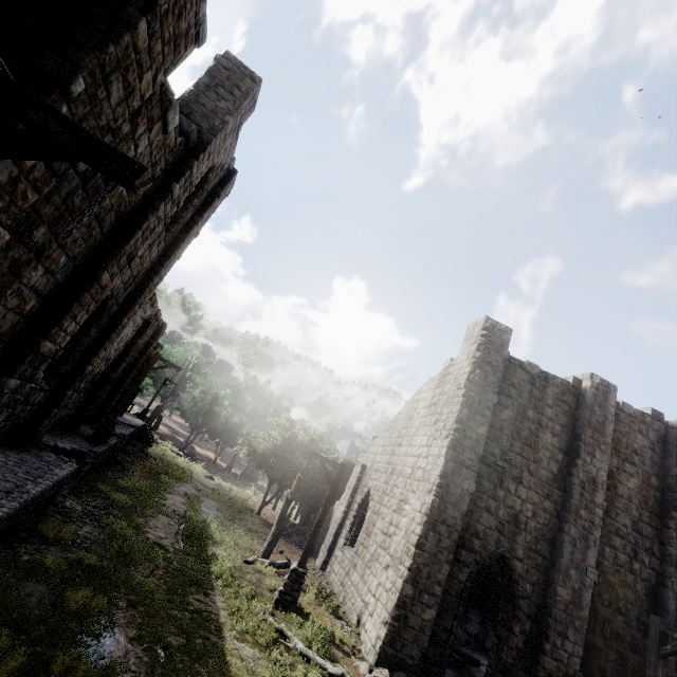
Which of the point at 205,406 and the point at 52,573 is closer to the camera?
the point at 52,573

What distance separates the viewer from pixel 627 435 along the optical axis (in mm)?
13883

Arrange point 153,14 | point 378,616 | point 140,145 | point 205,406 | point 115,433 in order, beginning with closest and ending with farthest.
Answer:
point 153,14 < point 140,145 < point 378,616 < point 115,433 < point 205,406

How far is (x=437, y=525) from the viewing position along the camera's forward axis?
1105cm

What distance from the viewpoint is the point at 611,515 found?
12.7 meters

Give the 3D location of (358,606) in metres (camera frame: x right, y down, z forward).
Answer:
(0.75, 10.25, 12.94)

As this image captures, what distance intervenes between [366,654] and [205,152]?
15.7 meters

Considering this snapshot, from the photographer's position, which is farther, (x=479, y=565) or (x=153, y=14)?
(x=479, y=565)

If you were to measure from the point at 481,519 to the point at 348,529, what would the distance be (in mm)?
8822

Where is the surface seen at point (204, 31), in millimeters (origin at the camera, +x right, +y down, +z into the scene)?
(-2474, -5681, 6258)

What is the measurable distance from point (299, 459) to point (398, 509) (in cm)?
1194

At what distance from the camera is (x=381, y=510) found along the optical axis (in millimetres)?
15375

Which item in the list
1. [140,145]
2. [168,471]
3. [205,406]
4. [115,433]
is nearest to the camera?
[140,145]

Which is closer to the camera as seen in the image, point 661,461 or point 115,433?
point 661,461

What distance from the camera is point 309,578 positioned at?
51.6ft

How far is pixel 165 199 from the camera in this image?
9.01 metres

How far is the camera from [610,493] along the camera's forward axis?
13.0 metres

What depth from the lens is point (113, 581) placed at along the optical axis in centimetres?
784

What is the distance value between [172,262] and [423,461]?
43.2 feet

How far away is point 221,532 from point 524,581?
41.8 feet

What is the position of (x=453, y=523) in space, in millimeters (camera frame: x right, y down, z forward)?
(3788, 6092, 11172)

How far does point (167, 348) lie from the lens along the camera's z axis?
53438 mm

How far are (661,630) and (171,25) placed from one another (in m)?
18.2
